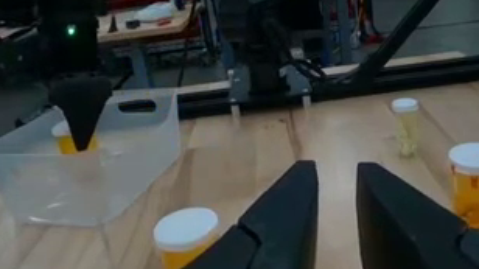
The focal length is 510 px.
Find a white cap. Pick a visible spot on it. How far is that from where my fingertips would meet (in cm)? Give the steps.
Where the fingertips would meet: pixel (345, 190), depth ~ 11.0 cm
White cap: pixel (182, 230), depth ~ 34.6 cm
Ahead = object depth - fingertip depth = 34.6 - 11.0 = 23.6 cm
Right of the fingertips ~ -9.0 cm
Down from the fingertips ~ 6.9 cm
Total distance = sqrt(ahead**2 + right**2 + down**2) = sqrt(23.6**2 + (-9.0)**2 + 6.9**2) = 26.2 cm
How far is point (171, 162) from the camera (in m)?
0.610
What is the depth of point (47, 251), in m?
0.461
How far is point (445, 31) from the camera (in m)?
3.668
